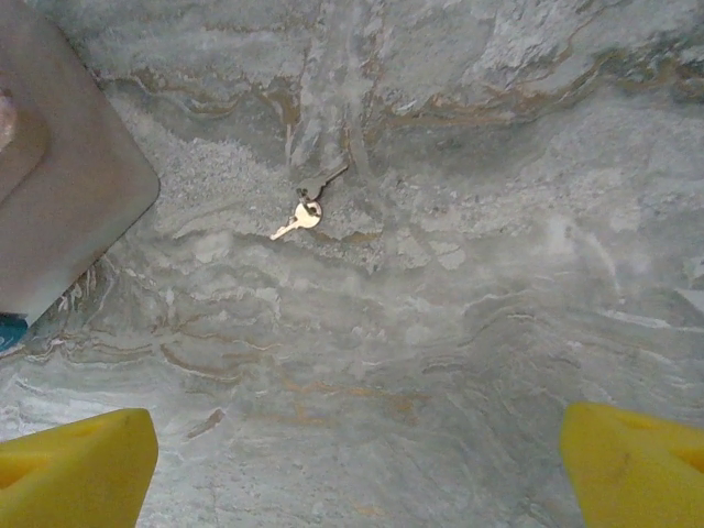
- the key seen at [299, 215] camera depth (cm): 22
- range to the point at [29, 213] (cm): 20
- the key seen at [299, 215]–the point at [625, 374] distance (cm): 16
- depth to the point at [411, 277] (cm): 20
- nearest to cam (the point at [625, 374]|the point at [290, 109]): point at [625, 374]
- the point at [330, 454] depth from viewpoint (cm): 20
